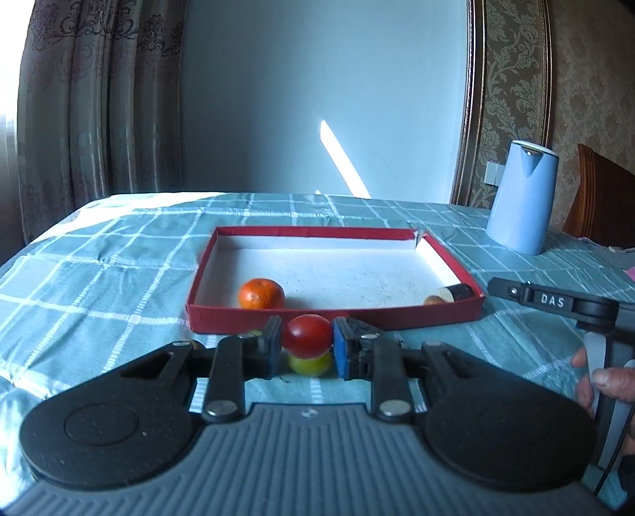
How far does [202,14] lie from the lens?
38.23 inches

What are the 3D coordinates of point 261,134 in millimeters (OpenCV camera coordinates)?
(-205, -498, 1188)

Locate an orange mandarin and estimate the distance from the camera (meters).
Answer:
(261,293), 0.274 meters

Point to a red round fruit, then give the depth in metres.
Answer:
[307, 335], 0.138 metres

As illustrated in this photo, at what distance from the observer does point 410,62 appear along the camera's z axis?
3.138ft

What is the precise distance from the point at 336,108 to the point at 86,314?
1.119m

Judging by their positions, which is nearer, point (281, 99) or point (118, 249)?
point (118, 249)

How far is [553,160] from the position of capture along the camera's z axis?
431 millimetres

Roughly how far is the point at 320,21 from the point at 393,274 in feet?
3.697

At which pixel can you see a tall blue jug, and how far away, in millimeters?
(521,202), 492 millimeters

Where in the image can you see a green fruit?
[310,364]

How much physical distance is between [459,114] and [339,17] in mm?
628

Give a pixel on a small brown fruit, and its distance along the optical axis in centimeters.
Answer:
(433,300), 29.8 centimeters

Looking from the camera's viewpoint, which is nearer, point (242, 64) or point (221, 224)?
point (221, 224)

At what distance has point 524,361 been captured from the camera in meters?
0.235

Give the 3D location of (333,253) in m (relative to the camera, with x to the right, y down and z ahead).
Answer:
(0.035, 0.002, 0.428)

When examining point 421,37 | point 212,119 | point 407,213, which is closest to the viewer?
point 407,213

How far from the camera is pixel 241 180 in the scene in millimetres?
1286

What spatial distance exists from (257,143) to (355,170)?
0.437m

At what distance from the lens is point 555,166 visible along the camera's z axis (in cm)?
43.6

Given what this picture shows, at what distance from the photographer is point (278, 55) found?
40.76 inches

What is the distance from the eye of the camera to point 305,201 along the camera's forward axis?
67.2 centimetres

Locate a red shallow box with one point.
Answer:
(330, 314)
